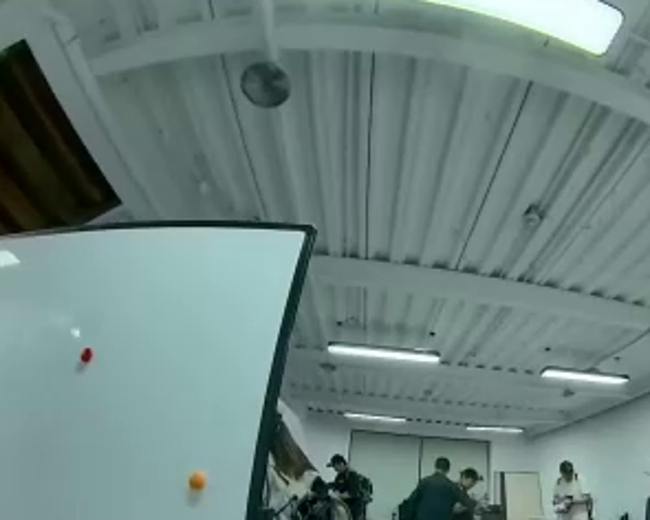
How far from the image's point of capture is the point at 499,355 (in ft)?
10.799

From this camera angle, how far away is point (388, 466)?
3635 mm

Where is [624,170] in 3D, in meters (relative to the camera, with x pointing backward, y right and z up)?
(-1.458, 1.611, 0.624)

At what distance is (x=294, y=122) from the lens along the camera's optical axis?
6.035 ft

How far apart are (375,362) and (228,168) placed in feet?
8.426

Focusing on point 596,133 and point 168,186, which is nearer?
point 596,133

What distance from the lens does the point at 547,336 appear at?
282.6 centimetres

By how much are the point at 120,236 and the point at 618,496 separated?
538.7cm

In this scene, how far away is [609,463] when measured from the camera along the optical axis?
279.7cm

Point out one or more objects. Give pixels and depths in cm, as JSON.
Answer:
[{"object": "whiteboard", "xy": [104, 413], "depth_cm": 53.9}]

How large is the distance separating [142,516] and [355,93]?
1782mm

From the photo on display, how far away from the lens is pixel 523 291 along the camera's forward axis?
7.601ft

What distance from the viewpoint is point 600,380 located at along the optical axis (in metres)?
2.521

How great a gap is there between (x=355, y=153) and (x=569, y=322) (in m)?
2.476

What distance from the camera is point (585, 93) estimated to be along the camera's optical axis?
111.0cm

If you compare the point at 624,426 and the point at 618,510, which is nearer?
the point at 618,510

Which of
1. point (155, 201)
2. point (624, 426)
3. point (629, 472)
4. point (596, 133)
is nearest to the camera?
point (596, 133)

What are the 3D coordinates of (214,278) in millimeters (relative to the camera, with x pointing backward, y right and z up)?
(-688, -224, -32)
